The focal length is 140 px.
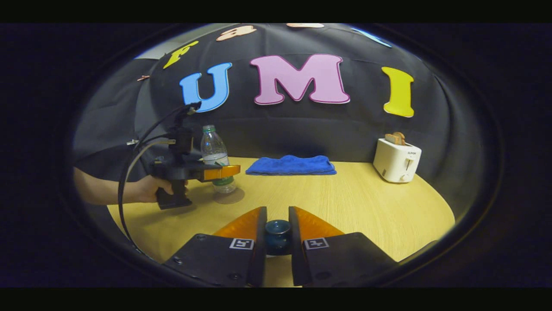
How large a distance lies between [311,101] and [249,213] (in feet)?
1.690

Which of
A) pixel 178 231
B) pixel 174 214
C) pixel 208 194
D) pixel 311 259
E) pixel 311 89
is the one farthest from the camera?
pixel 311 89

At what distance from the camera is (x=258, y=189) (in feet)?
1.425

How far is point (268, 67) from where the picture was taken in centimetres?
45.2

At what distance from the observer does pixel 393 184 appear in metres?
0.367

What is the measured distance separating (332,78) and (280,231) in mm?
580

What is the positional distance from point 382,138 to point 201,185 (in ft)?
2.642

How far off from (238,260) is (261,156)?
2.078ft

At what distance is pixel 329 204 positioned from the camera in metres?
0.334

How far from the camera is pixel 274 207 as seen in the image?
0.349 meters

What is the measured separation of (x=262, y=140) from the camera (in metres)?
0.628

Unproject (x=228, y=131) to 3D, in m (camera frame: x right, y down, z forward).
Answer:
(-0.237, -0.156, 0.633)

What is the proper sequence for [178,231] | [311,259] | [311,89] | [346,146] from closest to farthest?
[311,259]
[178,231]
[311,89]
[346,146]

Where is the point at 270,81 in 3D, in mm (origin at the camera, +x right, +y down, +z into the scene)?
(-27, -356, 480)

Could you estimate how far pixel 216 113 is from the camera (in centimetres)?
58.8

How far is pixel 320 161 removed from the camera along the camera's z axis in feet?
1.890

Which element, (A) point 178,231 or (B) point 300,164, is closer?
(A) point 178,231

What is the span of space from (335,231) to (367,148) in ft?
1.978

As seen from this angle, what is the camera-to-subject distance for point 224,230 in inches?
3.41

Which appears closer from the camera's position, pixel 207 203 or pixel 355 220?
pixel 355 220

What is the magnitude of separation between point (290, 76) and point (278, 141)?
12.98 inches

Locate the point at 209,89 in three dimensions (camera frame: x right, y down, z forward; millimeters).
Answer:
(-321, -378, 522)

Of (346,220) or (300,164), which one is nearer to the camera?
(346,220)
